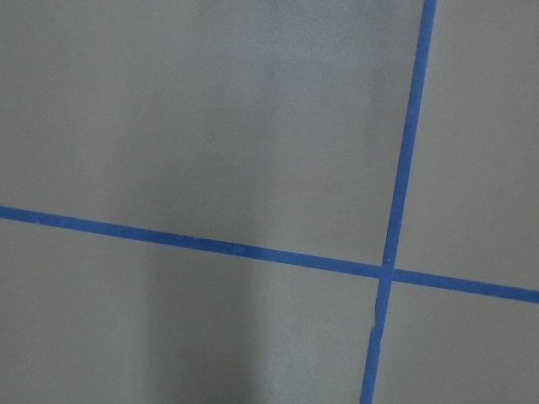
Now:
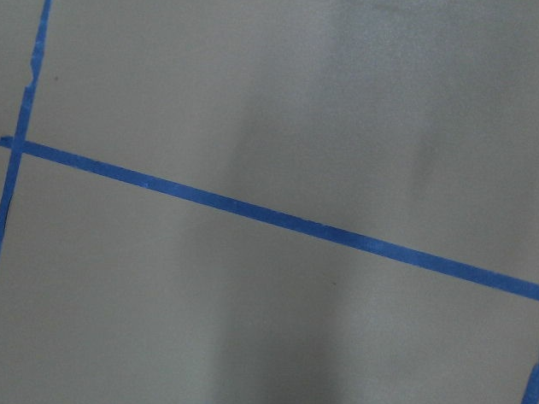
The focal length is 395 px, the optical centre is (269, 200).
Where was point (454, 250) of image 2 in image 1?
[302, 245]
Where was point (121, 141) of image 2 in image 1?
[12, 184]
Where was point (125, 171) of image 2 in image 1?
[18, 210]
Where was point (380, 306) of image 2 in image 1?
[251, 299]
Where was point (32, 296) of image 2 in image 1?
out of view
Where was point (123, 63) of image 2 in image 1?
[8, 116]
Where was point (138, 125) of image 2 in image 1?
[27, 168]
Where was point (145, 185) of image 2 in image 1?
[38, 221]
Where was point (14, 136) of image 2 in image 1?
out of view
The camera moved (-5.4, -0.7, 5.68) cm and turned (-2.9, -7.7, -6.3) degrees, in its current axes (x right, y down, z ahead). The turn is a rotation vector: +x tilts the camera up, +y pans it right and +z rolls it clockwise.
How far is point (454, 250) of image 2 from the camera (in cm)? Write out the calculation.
Match in image 1: (302, 245)
Lens distortion: small
With the camera's turn undone = (302, 245) rotated by (2.9, 7.7, 6.3) degrees = (352, 232)
Shift in x = 352 - 454 = -102 px
Pixels from centre = 352 - 269 = 83 px
Depth = (focal length * move right - pixels from centre * move ahead) / shift = (395 * (-5.4) - 83 * 5.68) / (-102) = (-2133 - 471.44) / (-102) = -2604.44 / (-102) = 25.5 cm
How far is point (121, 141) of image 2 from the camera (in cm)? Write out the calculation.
Match in image 1: (12, 184)
Lens distortion: small
With the camera's turn undone = (12, 184) rotated by (2.9, 7.7, 6.3) degrees = (85, 142)
Shift in x = 85 - 121 = -36 px
Pixels from centre = 85 - 269 = -184 px
Depth = (focal length * move right - pixels from centre * move ahead) / shift = (395 * (-5.4) - (-184) * 5.68) / (-36) = (-2133 - (-1045.12)) / (-36) = -1087.88 / (-36) = 30.2 cm
